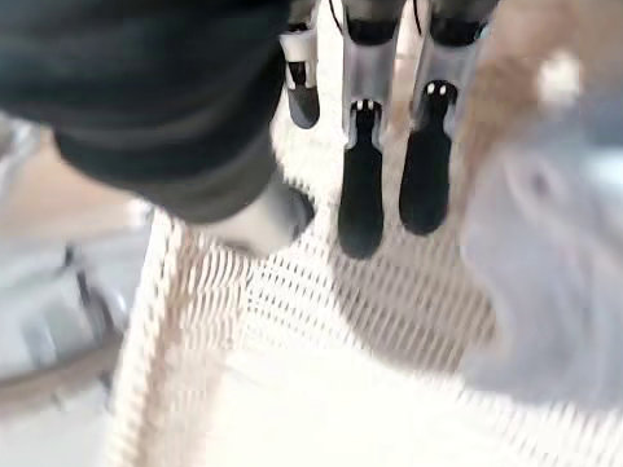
> How far is point (451, 82) located from point (170, 316)?
a) 30.9 cm b) 18.3 cm
b
> Compared with point (273, 64), is point (451, 82) farther from the camera?
a) Yes b) No
a
> I'm checking: point (170, 316) further than 10 cm from the camera?
a) Yes b) No
a
> how much deeper in the frame is point (527, 314) than point (83, 158)
a) 6.3 cm b) 11.8 cm
b
> How far is point (297, 171) from me, looking through this camera?
a) 15.8 cm b) 6.4 cm c) 24.9 cm d) 10.0 cm
c
> Compute the norm of the vector from point (83, 158) to point (478, 347).
a) 21.6 cm b) 36.0 cm
a
> If I'm looking through this camera, how far away is point (478, 347)?
a) 11.5 cm b) 45.5 cm c) 5.8 cm d) 22.9 cm
d
> Please give distance of point (527, 314) from point (297, 171).
a) 64.1 cm b) 14.7 cm c) 30.7 cm
b
